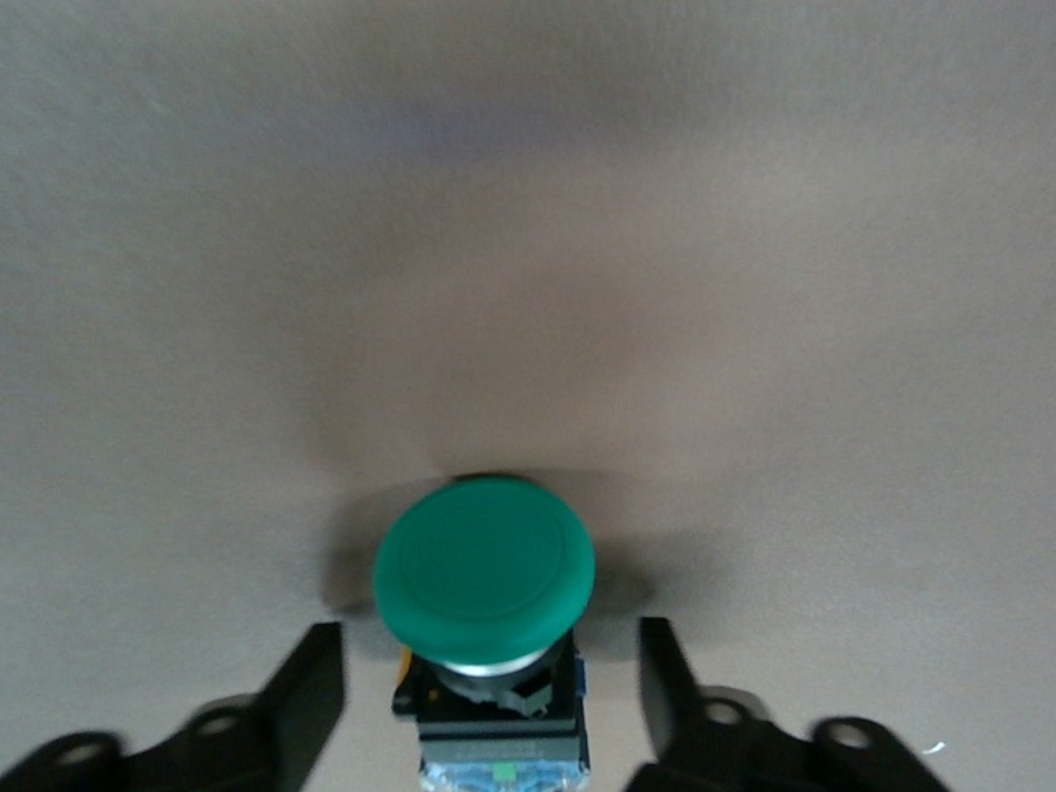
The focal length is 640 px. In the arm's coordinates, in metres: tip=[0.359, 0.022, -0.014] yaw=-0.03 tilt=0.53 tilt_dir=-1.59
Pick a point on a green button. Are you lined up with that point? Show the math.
Green button: at (485, 568)
Spot straight below the gripper: (493, 644)
Offset right in the picture ≈ 0.002 m
Offset up in the picture ≈ 0.059 m
Picture right, in the arm's axes = (cos(yaw), sin(yaw)) = (cos(-0.03), sin(-0.03)) = (1.000, -0.030)
Picture up, in the arm's axes = (-sin(yaw), cos(yaw)) = (0.030, 1.000)
Move = offset right × picture right + offset up × picture up = 0.002 × (1.000, -0.030) + 0.059 × (0.030, 1.000) = (0.004, 0.059) m
Target = tip + move = (0.359, 0.022) + (0.004, 0.059) = (0.363, 0.081) m
Distance to move = √(0.004² + 0.059²) = 0.059 m
Lined up (within 0.02 m)? 0.059 ≥ 0.02, so no
